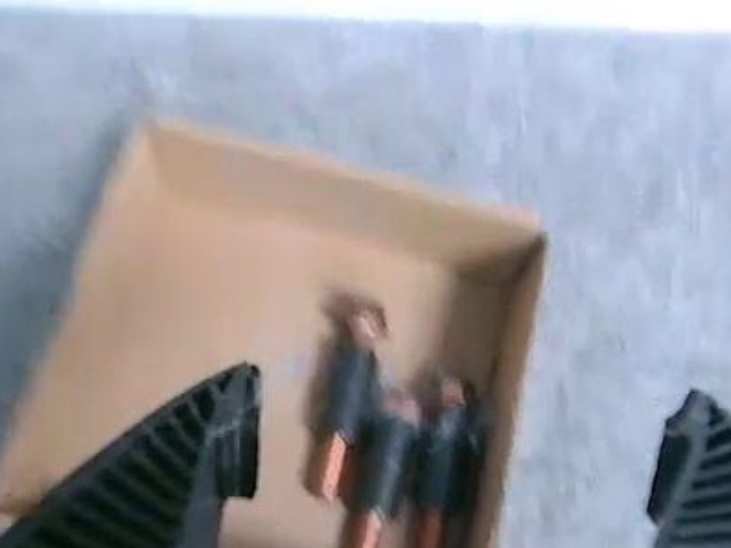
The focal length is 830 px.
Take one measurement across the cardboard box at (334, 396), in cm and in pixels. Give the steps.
Real size ≈ 15.8 cm
Edge pixels: (62, 320), (509, 446)
Size in pixels = √((509 − 62)² + (446 − 320)²) = 464 px
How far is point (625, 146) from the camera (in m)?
0.374
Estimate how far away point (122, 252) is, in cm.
31.9
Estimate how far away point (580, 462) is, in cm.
31.6
